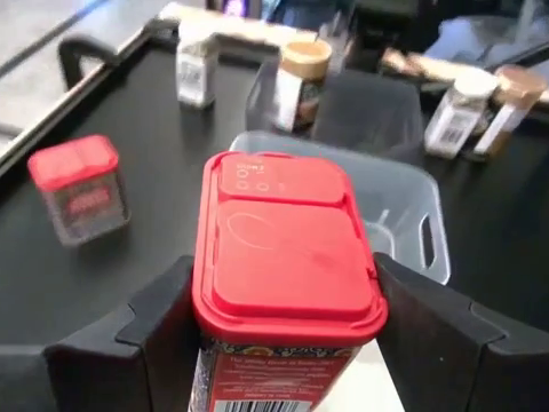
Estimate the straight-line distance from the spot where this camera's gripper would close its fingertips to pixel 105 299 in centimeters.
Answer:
25.9

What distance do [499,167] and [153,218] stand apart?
1.525 ft

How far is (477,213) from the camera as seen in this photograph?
46.0 centimetres

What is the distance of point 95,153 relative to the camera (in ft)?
1.032

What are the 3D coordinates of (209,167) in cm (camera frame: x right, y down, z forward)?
(-2.0, -1.2, 11.5)

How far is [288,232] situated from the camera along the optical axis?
97mm

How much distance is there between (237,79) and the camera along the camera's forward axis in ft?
1.938

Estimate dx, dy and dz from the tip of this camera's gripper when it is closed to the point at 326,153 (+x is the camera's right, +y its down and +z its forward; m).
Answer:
(0.048, -0.072, 0.262)

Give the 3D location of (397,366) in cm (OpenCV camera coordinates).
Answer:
(2.8, 3.7, 8.6)

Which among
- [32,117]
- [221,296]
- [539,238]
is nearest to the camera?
[221,296]

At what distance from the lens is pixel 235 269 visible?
8.6 cm

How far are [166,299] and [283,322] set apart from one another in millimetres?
26

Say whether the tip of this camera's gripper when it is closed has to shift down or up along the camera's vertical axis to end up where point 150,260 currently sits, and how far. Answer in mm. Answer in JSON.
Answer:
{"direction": "down", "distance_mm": 32}

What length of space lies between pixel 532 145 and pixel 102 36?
2.554m

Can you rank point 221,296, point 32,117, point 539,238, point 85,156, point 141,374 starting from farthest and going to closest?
point 32,117
point 539,238
point 85,156
point 221,296
point 141,374

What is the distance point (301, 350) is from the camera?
8.6 cm

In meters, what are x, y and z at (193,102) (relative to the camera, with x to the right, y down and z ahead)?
(-0.114, -0.146, 0.515)

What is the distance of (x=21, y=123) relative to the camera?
167.5cm

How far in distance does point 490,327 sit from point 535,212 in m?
0.499

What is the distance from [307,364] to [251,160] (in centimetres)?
6.1

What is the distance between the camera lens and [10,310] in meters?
0.291

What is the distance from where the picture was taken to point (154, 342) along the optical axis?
62mm

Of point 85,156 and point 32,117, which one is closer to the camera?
point 85,156

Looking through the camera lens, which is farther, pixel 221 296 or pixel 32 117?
pixel 32 117

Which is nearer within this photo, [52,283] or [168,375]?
[168,375]

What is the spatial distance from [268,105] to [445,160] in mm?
256

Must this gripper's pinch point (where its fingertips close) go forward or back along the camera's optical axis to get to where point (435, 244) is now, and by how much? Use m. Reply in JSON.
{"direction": "forward", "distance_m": 0.208}
